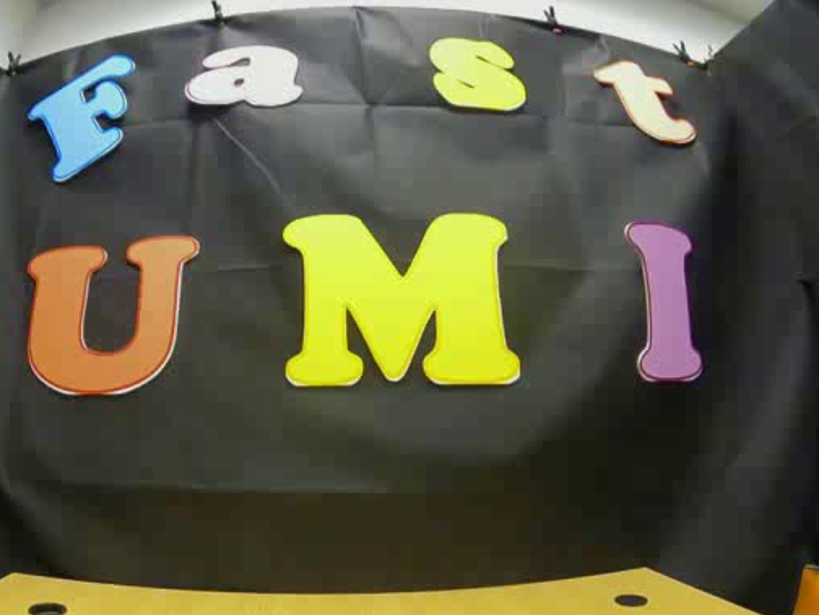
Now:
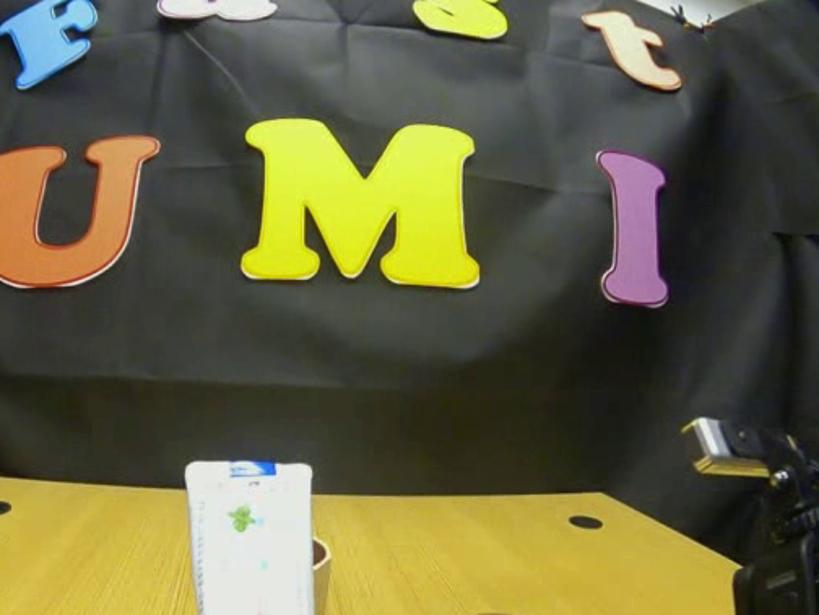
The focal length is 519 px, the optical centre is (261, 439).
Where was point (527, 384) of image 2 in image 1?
[571, 473]
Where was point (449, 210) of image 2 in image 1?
[487, 304]
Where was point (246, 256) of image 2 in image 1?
[290, 362]
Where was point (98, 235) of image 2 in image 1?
[143, 341]
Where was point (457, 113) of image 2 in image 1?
[486, 195]
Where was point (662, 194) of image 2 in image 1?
[689, 261]
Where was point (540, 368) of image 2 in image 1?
[583, 455]
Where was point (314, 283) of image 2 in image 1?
[359, 388]
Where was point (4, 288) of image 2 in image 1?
[53, 395]
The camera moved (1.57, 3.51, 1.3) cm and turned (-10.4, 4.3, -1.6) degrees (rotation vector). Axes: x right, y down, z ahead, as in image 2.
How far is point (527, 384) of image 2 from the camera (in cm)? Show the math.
Match in image 1: (571, 473)
Lens distortion: too large to triangulate
Depth by eye ≈ 71.3 cm
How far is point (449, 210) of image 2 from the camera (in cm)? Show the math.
Match in image 1: (487, 304)
Lens distortion: too large to triangulate
Depth by eye ≈ 66.4 cm
